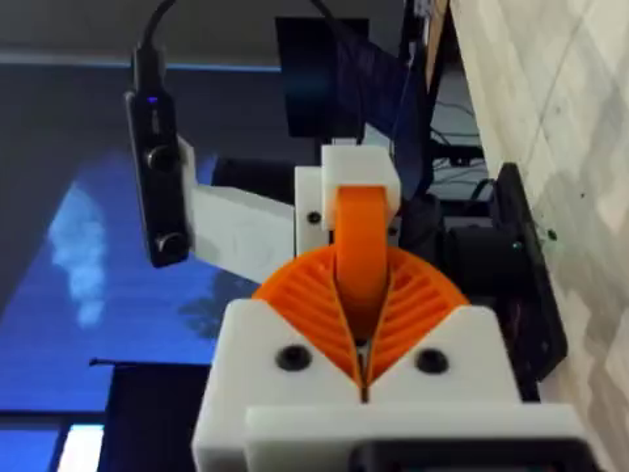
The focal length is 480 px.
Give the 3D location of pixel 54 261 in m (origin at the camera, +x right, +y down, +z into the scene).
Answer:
(-1.402, 0.138, 2.713)

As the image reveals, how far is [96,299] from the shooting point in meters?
2.612

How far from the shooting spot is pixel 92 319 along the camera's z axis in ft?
8.402

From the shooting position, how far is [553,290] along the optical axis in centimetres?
36.7

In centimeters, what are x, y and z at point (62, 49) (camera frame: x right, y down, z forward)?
(-172.9, -128.9, 342.1)

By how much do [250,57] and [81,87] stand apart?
3.779 ft

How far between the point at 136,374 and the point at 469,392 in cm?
177.8

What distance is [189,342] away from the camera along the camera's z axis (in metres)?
2.506

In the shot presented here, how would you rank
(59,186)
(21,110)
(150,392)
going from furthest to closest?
1. (21,110)
2. (59,186)
3. (150,392)

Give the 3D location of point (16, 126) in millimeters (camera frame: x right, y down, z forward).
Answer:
(-1876, -694, 3170)

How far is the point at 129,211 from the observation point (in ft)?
9.423

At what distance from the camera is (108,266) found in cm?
270.4

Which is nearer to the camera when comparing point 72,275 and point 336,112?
point 336,112

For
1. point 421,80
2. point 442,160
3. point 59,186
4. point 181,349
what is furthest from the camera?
point 59,186

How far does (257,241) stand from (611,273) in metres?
0.225

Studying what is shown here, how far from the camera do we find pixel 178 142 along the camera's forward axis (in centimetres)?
32.3

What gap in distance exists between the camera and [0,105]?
325.9cm

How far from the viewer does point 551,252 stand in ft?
1.226

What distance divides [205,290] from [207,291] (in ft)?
0.055

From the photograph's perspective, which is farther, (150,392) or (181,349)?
(181,349)

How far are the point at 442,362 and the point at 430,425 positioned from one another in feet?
0.124

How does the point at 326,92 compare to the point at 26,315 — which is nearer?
the point at 326,92

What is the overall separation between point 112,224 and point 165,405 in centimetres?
150.2
